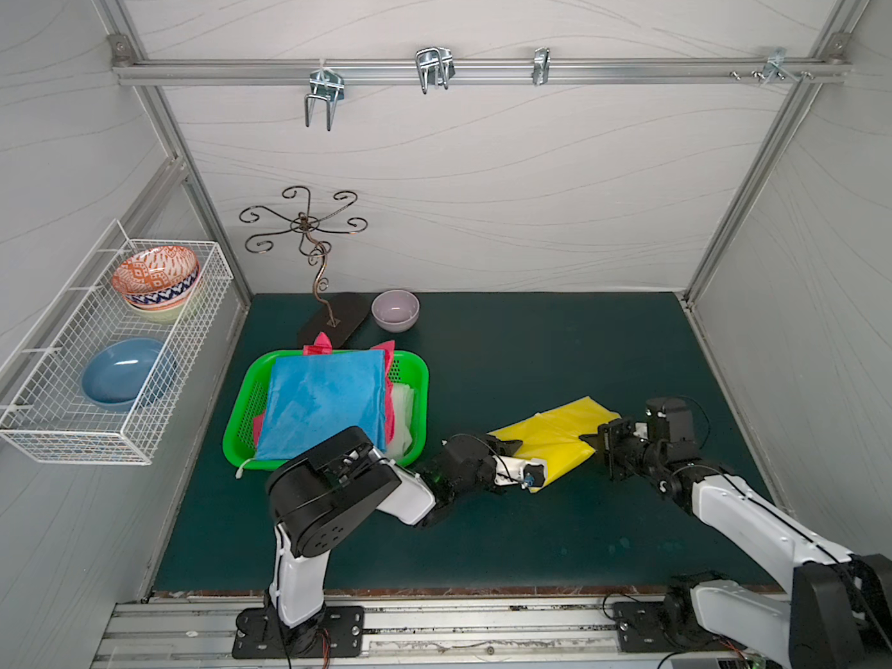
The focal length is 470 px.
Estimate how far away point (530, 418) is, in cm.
98.1
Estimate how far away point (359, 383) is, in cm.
94.9
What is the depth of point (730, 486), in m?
0.583
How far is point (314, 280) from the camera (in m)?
1.026
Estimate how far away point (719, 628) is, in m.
0.608
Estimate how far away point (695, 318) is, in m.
1.254
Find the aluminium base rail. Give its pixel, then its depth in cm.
(495, 634), 76.2 cm
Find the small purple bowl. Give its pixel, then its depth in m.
(396, 312), 1.161 m
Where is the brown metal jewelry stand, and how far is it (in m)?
(316, 250), 0.985 m
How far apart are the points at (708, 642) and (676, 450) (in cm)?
32.7
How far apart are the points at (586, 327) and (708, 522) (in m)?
0.636
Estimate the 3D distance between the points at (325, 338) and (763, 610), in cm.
86.2
